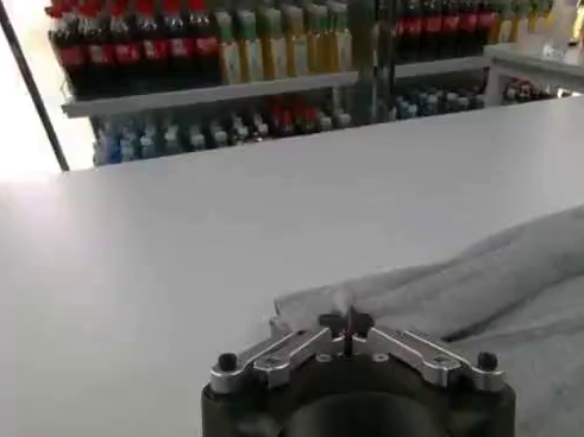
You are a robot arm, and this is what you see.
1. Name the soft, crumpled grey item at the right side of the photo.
A piece of grey cloth
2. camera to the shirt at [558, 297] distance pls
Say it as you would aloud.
two hundred fifty-four millimetres
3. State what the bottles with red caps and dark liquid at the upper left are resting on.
The bottles with red caps and dark liquid are on a shelf.
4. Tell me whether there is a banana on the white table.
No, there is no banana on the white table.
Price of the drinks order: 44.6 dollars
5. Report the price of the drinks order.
44.6 dollars
